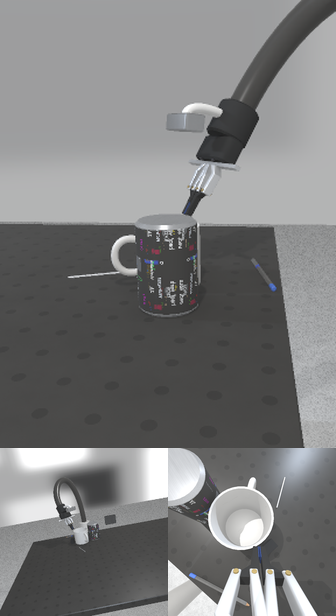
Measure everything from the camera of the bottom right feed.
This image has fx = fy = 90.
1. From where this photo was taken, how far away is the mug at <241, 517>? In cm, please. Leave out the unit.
20.9
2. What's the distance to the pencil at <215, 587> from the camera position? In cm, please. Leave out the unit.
18.7
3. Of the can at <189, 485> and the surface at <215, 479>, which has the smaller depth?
can at <189, 485>
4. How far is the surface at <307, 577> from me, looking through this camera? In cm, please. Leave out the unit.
19.9
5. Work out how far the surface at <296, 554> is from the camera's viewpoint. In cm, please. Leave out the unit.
20.5
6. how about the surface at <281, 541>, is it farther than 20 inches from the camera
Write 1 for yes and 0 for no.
0
